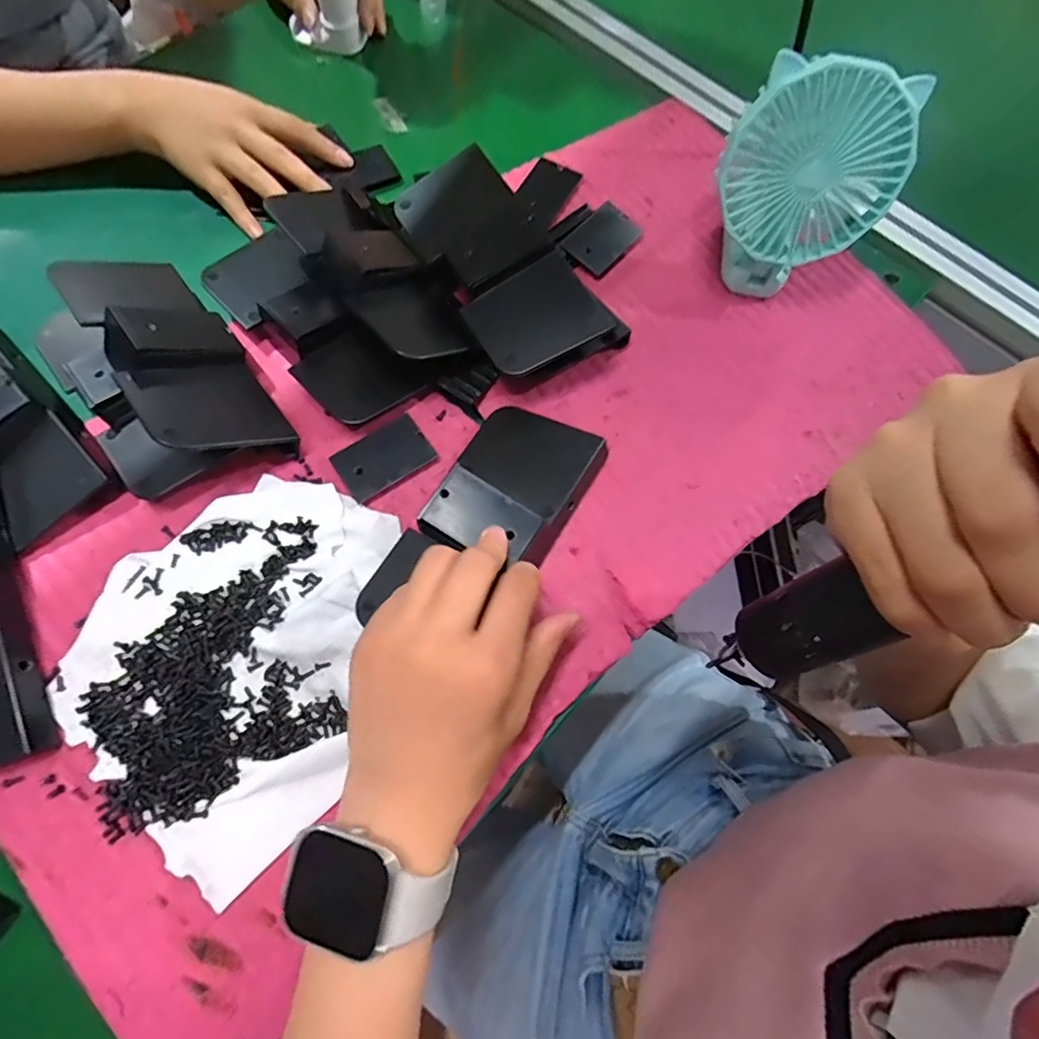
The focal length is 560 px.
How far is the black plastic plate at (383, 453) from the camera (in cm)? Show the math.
Edge pixels: (343, 483), (423, 434)
True size ≈ 5.6 cm
Size in pixels = √((423 − 343)² + (483 − 434)²) = 94 px
Distance from the camera = focal length × true size / size in pixels = 560 × 5.6 / 94 = 33.4 cm
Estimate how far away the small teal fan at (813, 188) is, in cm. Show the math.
Edge pixels: (780, 50), (779, 290)
True size ≈ 14.7 cm
Size in pixels = √((780 − 779)² + (290 − 50)²) = 240 px
Distance from the camera = focal length × true size / size in pixels = 560 × 14.7 / 240 = 34.3 cm
